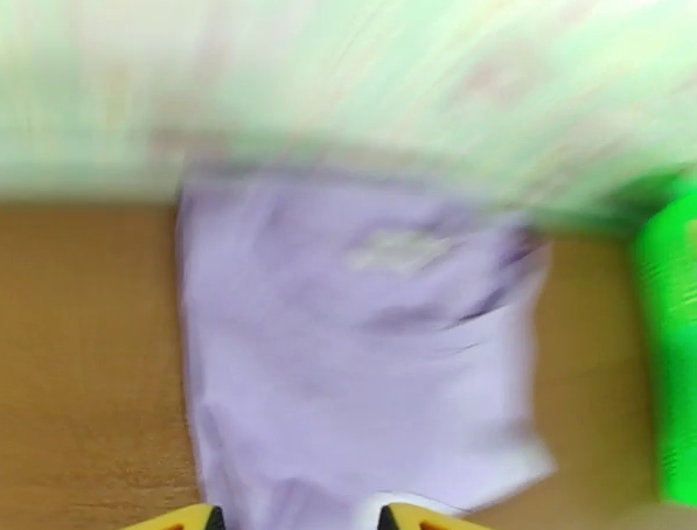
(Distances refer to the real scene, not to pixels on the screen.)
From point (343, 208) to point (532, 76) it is 14 centimetres.
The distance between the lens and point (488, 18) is 21 centimetres.
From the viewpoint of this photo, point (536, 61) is 24 centimetres away.
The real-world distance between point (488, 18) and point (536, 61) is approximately 5 centimetres.
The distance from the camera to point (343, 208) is 27 centimetres.
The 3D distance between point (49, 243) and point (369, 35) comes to 19 centimetres.
